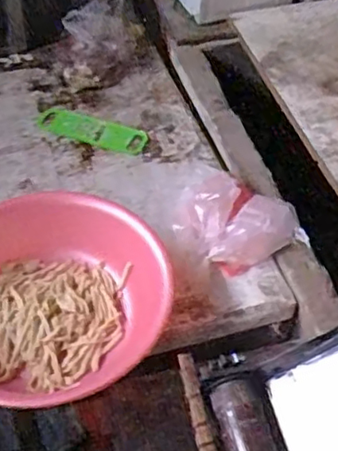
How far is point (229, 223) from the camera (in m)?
1.199
